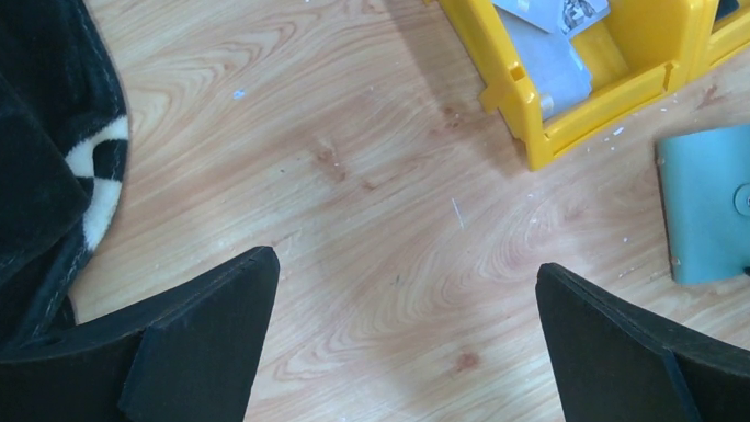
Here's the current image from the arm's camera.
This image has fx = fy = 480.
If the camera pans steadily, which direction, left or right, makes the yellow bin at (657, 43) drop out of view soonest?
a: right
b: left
b

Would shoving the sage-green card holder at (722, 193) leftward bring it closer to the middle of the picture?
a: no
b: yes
b

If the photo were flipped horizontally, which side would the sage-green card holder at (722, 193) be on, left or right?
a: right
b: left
b

